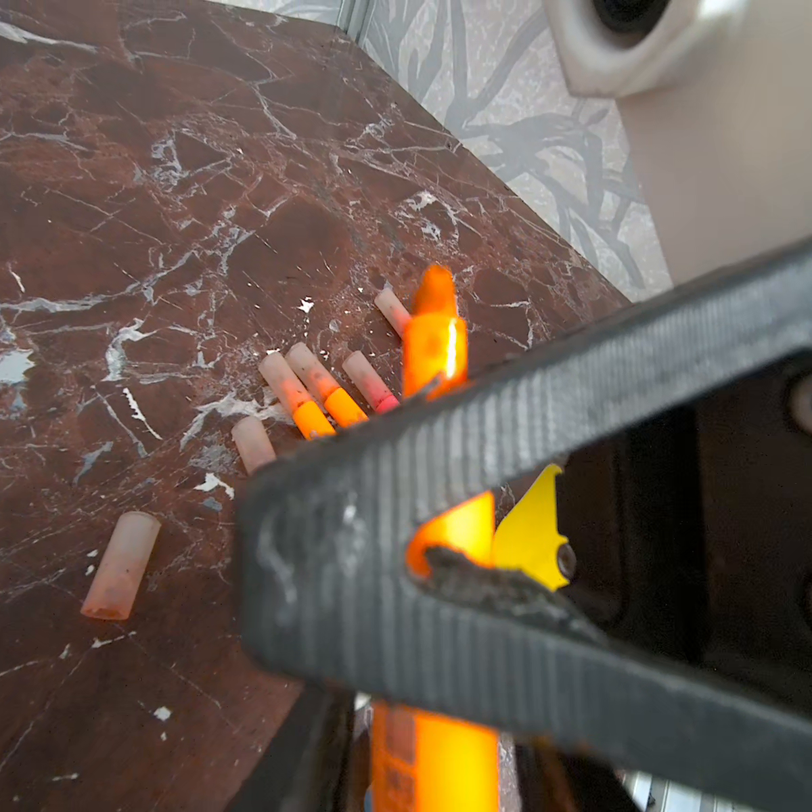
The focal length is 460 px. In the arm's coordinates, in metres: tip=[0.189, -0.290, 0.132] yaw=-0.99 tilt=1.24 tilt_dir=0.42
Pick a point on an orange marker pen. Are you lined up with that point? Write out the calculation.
Orange marker pen: pixel (334, 398)
Where the gripper would land if it went straight down: (292, 751)
Error right in the image ≈ -0.011 m, after correcting for the viewing angle (in raw pixels, the point is right of the landing spot)
Error up in the image ≈ 0.155 m
Image right, in the arm's axes = (cos(yaw), sin(yaw)) = (cos(-0.99), sin(-0.99)) = (0.549, -0.836)
Image up, in the arm's axes = (-sin(yaw), cos(yaw)) = (0.836, 0.549)
Move = error right × image right + error up × image up = -0.011 × (0.549, -0.836) + 0.155 × (0.836, 0.549) = (0.124, 0.094) m
Target = tip + move = (0.189, -0.290) + (0.124, 0.094) = (0.313, -0.196) m
Length of the move = √(0.124² + 0.094²) = 0.156 m
Lined up (within 0.02 m)? 0.156 ≥ 0.02, so no
